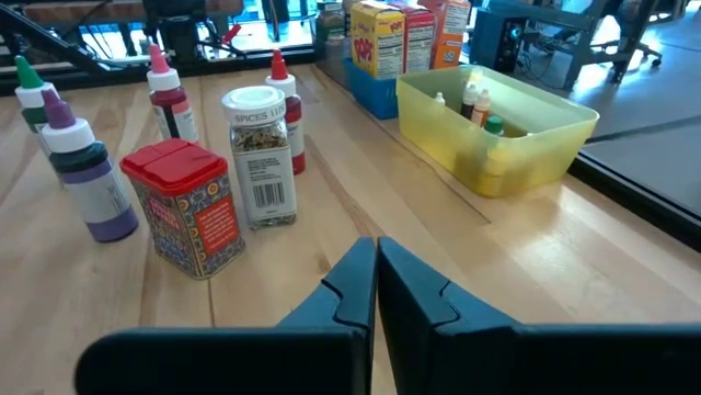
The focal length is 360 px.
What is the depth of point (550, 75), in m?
2.884
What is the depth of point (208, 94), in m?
0.561
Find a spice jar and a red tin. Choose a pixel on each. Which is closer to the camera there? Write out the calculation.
Spice jar: pixel (260, 159), depth: about 26.2 cm
Red tin: pixel (183, 219), depth: about 22.5 cm
Depths: 22.5 < 26.2
Answer: red tin
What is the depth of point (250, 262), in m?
0.270
